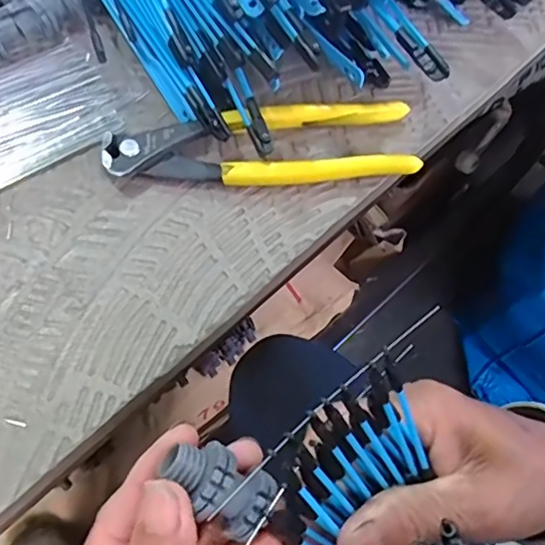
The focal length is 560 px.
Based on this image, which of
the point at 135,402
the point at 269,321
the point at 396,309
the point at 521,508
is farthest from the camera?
the point at 396,309

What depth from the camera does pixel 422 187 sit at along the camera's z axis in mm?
934

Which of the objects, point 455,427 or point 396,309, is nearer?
point 455,427

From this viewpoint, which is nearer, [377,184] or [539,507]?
[539,507]

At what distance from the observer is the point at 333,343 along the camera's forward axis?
0.93 metres

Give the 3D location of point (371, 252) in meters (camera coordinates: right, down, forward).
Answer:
(0.178, -0.037, 1.013)

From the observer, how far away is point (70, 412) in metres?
0.26

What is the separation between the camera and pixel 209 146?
12.39 inches

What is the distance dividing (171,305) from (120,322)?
0.03 m

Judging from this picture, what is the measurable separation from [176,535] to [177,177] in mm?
186

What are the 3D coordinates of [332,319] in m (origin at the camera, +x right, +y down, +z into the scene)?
(0.099, 0.077, 0.922)

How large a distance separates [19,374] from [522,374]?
0.90m

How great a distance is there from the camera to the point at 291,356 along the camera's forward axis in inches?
20.54

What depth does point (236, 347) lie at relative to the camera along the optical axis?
810 mm

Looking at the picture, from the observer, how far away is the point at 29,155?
1.025ft

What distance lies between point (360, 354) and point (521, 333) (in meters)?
0.28

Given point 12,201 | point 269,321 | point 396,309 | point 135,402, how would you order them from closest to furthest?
point 135,402, point 12,201, point 269,321, point 396,309

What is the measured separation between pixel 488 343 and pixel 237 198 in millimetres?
822

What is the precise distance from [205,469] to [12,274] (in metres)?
0.16

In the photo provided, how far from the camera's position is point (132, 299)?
279 millimetres

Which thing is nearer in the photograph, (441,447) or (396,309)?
(441,447)

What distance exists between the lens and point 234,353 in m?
0.81

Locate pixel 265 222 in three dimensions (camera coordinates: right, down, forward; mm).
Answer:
(-4, -27, 299)
